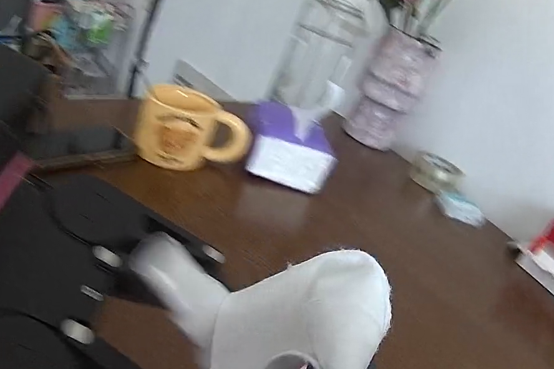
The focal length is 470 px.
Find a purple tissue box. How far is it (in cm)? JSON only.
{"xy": [290, 161], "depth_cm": 58.3}
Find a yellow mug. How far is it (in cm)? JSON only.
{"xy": [179, 121], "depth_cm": 49.5}
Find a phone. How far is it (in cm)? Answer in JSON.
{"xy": [92, 144], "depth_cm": 48.4}
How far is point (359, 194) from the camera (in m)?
0.691
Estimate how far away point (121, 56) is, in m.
1.654
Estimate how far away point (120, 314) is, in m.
0.328
